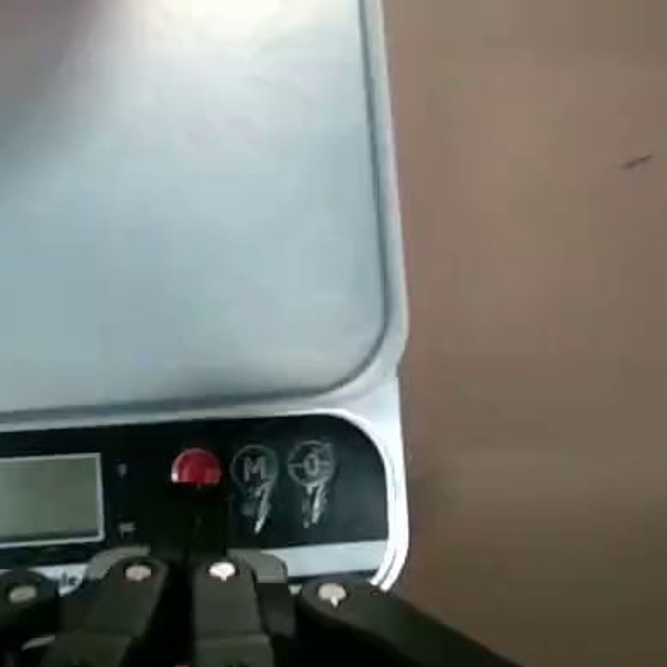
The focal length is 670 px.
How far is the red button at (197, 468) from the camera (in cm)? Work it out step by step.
Actual size ≈ 1.2 cm
Endpoints: (172, 468), (220, 468)
Size in pixels = 220 − 172 = 48 px
Depth = focal length × actual size ÷ size in pixels = 670 × 1.2 ÷ 48 = 16.8 cm
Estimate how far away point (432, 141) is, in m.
0.197
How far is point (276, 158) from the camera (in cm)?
15.4
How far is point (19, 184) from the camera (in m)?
0.148
